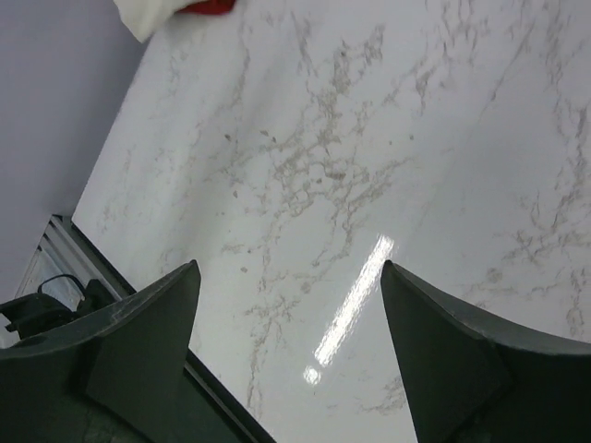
Of pixel (150,45) and pixel (247,285), which has the smaller depth?
(A) pixel (150,45)
(B) pixel (247,285)
=> (B)
Given pixel (70,129) and pixel (276,247), return the one farther from the camera.
(A) pixel (276,247)
(B) pixel (70,129)
=> (B)
Compare the depth of pixel (345,267) and pixel (299,34); which is closer to the camera?
(A) pixel (299,34)
(B) pixel (345,267)
=> (B)
how far is pixel (247,285) from pixel (276,247) in real life
(A) 3.7 centimeters
(B) 6.4 centimeters
=> (B)
